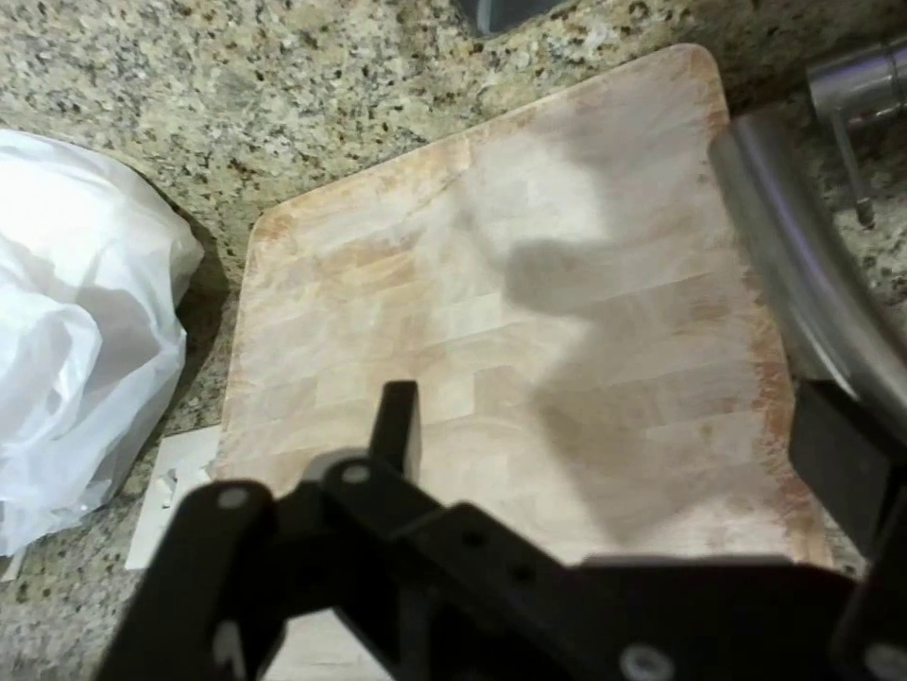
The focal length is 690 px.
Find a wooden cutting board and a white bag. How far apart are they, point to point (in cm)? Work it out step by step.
Wooden cutting board: at (511, 270), depth ≈ 42.1 cm
White bag: at (37, 253), depth ≈ 50.1 cm
Offset in the image plane ≈ 34.0 cm
Depth offset = 50.1 - 42.1 = 8.0 cm
Straight-line distance = √(offset in the image plane² + depth offset²) = √(34.0² + 8.0²) = 34.9 cm
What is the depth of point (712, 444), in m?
0.321
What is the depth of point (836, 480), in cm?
14.2
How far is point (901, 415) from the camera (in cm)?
14.2
